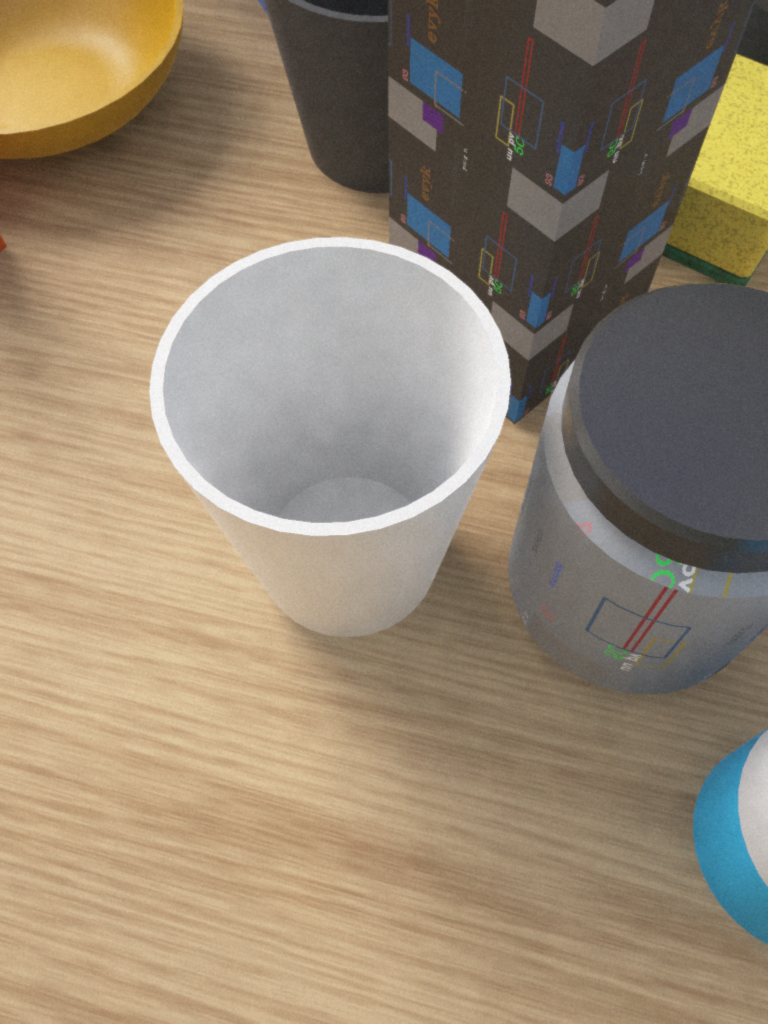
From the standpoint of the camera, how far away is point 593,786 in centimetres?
27.5

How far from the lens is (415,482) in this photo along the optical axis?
0.303 metres

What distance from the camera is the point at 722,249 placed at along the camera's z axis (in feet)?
1.141

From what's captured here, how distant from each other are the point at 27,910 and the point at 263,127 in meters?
0.318

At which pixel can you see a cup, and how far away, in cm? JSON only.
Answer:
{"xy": [333, 420], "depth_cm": 29.4}

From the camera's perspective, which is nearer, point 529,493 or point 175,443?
point 175,443

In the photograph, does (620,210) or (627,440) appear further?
(620,210)

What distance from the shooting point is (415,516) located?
20.2 cm

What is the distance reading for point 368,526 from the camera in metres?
0.200

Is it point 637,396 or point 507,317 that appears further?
point 507,317

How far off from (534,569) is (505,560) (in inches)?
1.85

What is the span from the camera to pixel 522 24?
21.0cm

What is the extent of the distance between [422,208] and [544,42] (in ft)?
0.280

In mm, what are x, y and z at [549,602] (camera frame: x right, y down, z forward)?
(47, 26, 262)

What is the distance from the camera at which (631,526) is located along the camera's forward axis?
206mm

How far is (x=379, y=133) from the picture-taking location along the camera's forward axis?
13.80 inches

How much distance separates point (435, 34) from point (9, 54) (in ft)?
0.903

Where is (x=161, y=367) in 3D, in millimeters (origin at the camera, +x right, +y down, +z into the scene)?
(-53, -34, 220)
